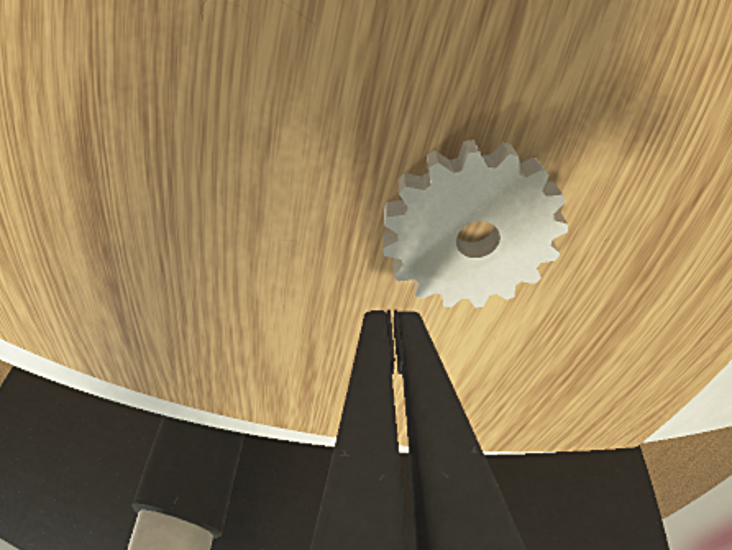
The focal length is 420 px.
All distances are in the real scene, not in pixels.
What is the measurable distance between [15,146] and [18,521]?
0.601 m

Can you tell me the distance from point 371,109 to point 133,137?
0.065 metres

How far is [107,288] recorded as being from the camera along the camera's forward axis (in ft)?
0.447

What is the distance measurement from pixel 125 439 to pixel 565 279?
622mm

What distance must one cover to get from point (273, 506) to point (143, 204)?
1.663ft

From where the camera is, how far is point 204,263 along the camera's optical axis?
12.5 cm

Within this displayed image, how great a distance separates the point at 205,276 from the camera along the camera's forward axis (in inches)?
5.06

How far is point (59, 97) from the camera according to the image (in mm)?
87

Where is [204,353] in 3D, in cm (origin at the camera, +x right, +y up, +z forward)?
(-6.4, -3.3, 15.7)

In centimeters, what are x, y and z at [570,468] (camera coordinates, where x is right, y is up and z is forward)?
(32.6, -31.9, 56.8)

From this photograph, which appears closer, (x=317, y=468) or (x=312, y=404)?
(x=312, y=404)

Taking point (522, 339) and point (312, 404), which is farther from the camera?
point (312, 404)

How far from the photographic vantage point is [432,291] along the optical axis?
11.8cm

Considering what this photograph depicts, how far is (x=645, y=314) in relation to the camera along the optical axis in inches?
5.29

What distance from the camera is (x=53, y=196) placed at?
110 millimetres

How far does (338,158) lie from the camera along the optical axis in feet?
0.327

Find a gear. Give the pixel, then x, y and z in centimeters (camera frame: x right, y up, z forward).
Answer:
(465, 202), at (2.4, 1.7, 9.8)
